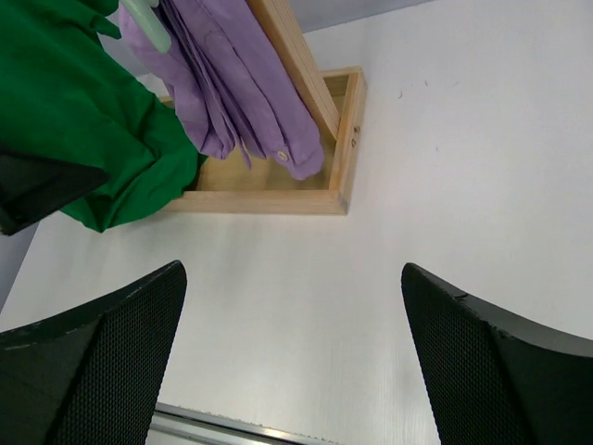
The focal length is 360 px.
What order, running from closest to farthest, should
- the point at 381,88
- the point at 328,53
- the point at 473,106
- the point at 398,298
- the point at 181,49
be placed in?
the point at 181,49 < the point at 398,298 < the point at 473,106 < the point at 381,88 < the point at 328,53

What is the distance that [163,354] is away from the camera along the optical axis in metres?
0.124

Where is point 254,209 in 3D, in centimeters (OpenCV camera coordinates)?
(-6.9, -2.1, 57.9)

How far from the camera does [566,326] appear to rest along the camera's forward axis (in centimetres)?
38.3

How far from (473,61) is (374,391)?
1.631 feet

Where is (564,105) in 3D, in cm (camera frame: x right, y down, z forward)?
(35.2, -15.4, 47.3)

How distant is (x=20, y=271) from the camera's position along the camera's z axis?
2.573ft

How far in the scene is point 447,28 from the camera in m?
0.596

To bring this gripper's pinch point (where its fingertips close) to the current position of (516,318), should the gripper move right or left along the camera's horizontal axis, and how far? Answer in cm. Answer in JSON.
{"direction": "right", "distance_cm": 5.4}

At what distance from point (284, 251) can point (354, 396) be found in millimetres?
218

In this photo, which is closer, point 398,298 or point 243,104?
point 243,104

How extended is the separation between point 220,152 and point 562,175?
0.419m

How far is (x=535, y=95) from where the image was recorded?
1.618 feet

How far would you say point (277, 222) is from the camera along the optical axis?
1.879 feet

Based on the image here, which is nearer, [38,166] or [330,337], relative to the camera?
[38,166]

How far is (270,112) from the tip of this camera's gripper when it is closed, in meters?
0.262

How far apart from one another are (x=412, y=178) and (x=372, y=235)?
9.9 cm

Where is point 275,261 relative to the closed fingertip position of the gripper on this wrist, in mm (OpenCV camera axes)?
(-31, 42, 397)

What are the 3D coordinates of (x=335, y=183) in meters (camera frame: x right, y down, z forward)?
(0.052, -0.054, 0.499)

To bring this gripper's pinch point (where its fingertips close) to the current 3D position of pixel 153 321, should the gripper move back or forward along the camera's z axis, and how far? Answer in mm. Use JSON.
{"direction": "back", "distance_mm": 36}

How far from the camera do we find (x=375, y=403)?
1.389 ft

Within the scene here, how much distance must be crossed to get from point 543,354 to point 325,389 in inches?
16.98

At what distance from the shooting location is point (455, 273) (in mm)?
445

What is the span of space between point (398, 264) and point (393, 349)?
0.351 ft

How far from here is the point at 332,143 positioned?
0.538m

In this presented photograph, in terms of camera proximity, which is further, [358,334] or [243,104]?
[358,334]

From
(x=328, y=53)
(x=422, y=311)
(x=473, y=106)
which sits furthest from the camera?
(x=328, y=53)
